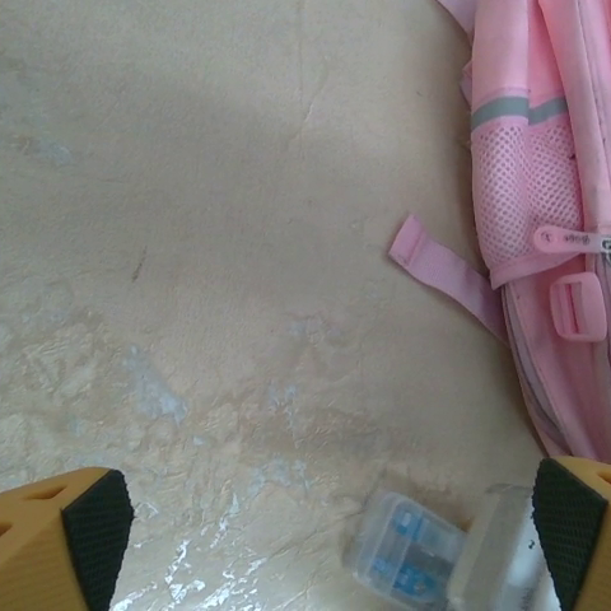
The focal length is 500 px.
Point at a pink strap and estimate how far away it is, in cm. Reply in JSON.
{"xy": [430, 261], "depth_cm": 26.7}
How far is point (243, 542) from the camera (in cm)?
20.2
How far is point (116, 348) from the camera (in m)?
0.188
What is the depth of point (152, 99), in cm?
20.6
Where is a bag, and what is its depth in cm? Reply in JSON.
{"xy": [602, 98], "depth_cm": 22.6}
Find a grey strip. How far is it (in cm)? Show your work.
Pixel: (503, 107)
Opposite edges: (473, 114), (566, 106)
Apparent size = √((566 − 473)² + (114 − 106)²) = 93 px
Actual size ≈ 4.6 cm
Distance = focal length × actual size / apparent size = 500 × 4.6 / 93 = 24.7 cm
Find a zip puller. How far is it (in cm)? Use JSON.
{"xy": [554, 241], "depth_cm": 23.9}
